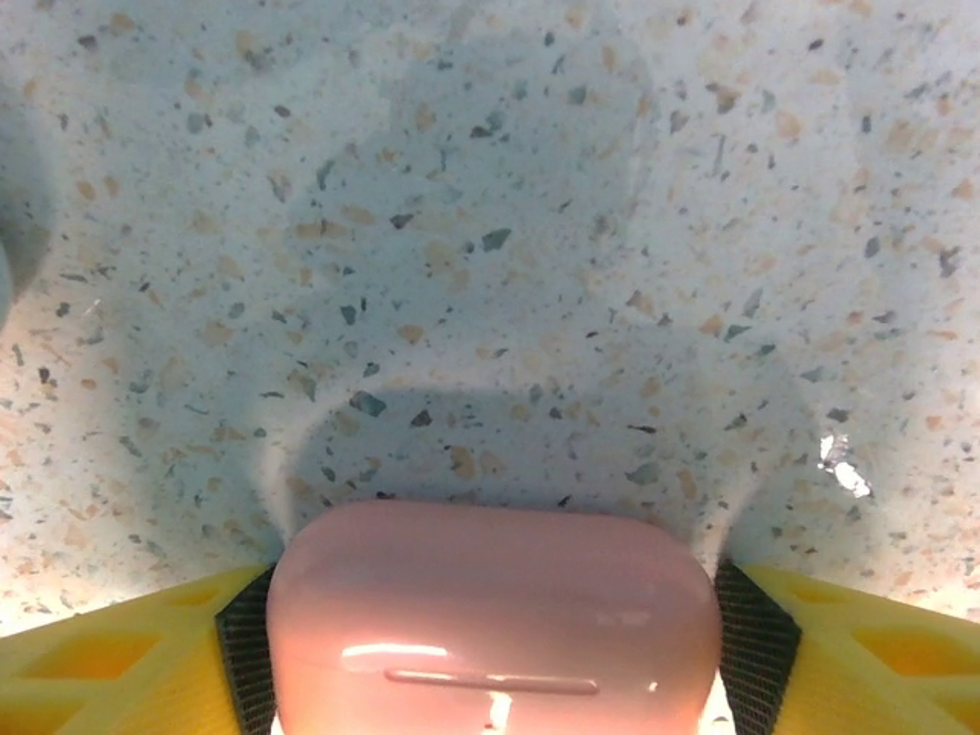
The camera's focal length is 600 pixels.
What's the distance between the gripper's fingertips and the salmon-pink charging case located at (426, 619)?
My estimate: 0.025 m.
